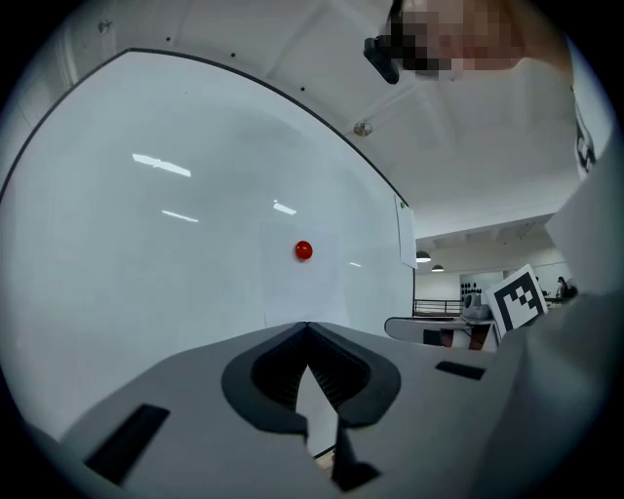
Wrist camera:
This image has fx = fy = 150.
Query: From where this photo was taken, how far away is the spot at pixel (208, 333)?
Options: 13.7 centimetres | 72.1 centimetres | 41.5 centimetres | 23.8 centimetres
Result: 13.7 centimetres
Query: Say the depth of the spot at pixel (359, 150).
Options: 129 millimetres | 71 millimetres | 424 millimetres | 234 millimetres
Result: 424 millimetres
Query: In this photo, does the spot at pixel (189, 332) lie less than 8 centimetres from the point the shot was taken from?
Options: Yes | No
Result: No
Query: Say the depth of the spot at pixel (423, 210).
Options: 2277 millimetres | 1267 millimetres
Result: 2277 millimetres
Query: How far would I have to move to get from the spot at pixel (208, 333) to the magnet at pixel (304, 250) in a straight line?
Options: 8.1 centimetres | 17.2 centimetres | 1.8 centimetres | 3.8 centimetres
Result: 17.2 centimetres
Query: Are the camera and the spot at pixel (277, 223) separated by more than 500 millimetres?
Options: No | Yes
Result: No
